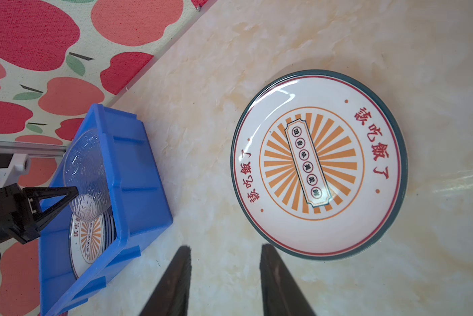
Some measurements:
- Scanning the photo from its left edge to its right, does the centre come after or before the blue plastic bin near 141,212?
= after
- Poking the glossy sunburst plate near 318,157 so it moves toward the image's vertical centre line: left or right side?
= right
